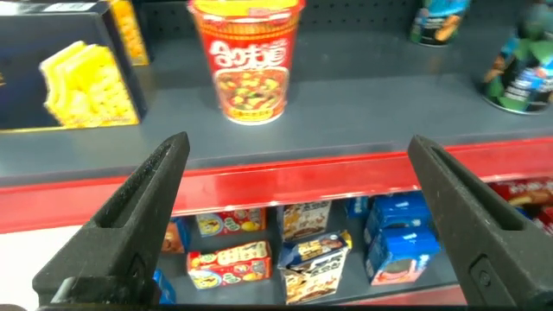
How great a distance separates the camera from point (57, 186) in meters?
0.227

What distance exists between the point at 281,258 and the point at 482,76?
36.7 cm

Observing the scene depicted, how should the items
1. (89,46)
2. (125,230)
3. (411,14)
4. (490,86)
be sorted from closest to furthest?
(125,230) → (89,46) → (490,86) → (411,14)

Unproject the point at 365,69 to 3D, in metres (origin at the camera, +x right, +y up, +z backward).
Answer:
(0.111, 0.112, -0.359)

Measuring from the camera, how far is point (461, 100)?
0.305 meters

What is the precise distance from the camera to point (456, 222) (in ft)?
0.299

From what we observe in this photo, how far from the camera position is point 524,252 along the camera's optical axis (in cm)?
7.0

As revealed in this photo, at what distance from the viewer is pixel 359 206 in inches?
24.92

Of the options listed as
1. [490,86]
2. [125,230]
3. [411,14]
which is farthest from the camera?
[411,14]

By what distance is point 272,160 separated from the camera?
0.246m

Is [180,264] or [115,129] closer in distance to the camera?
[115,129]

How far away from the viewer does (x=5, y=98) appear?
0.783ft

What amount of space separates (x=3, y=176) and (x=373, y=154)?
0.308 metres

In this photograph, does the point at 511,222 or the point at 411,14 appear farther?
the point at 411,14

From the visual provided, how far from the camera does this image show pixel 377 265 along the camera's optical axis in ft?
1.713

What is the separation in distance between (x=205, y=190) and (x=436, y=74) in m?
0.310

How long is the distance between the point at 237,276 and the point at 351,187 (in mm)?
364

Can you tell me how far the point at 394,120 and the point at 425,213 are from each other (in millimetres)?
324

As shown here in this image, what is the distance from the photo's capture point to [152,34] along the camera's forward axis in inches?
16.65

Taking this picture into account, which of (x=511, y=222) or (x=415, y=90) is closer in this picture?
(x=511, y=222)

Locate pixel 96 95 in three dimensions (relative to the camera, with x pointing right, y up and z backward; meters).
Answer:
(-0.161, 0.055, -0.248)

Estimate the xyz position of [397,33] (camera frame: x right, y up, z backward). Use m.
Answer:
(0.193, 0.200, -0.452)
